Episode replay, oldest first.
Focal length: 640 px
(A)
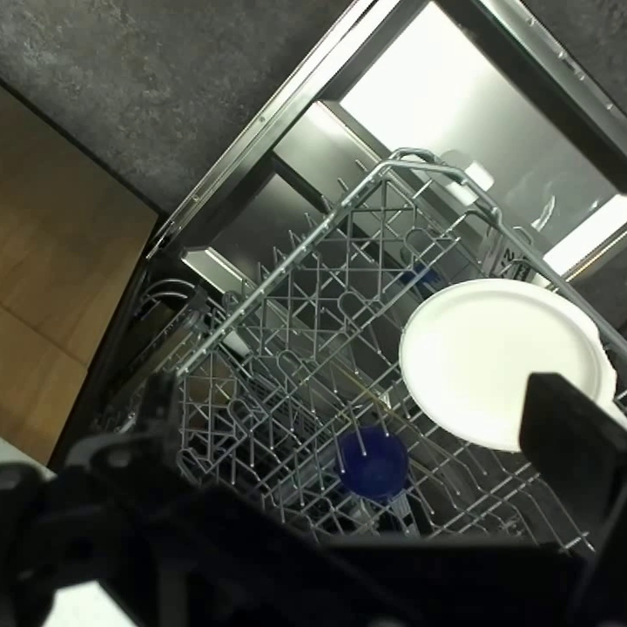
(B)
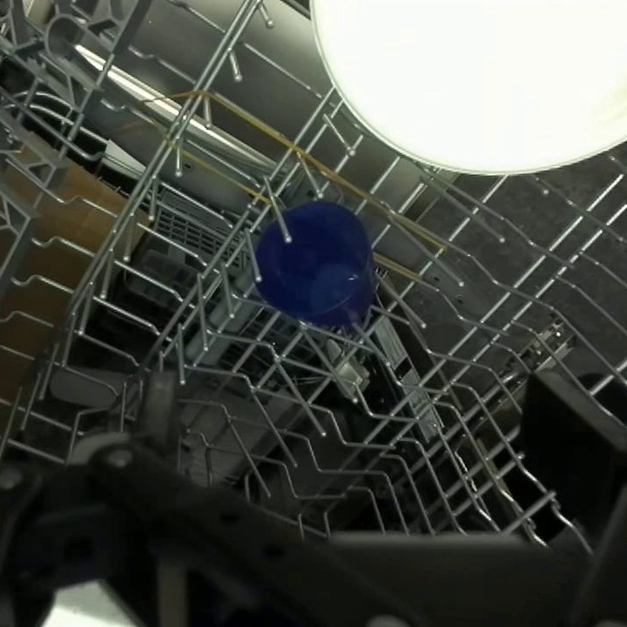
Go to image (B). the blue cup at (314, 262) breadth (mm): 76
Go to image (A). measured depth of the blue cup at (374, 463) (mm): 695
